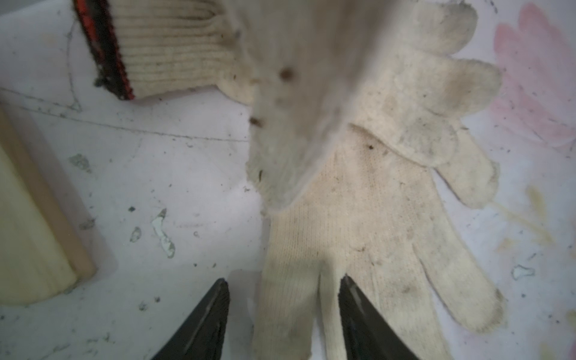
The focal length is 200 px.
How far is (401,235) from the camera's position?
0.117 meters

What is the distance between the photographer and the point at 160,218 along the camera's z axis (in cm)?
9.7

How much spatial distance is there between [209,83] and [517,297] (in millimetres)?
220

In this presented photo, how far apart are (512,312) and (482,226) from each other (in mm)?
52

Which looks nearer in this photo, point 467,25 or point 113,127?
point 113,127

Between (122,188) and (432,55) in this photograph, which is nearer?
(122,188)

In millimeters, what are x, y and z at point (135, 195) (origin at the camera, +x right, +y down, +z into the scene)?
(-71, 9, 96)

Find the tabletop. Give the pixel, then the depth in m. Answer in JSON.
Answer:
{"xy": [156, 186], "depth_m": 0.098}

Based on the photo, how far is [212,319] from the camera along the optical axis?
75 millimetres

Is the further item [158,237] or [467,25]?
[467,25]

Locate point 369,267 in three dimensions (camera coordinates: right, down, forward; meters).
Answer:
(0.047, 0.048, 0.112)

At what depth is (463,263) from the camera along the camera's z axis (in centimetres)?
12.3

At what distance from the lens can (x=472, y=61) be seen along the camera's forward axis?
11.5 cm

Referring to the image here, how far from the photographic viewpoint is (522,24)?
15.1cm

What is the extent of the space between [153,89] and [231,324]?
11.2cm

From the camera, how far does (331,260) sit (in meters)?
0.109

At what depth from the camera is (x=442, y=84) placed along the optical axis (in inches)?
4.65

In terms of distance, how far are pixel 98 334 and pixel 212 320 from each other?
59 mm

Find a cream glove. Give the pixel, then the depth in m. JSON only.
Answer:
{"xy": [359, 218], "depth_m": 0.114}
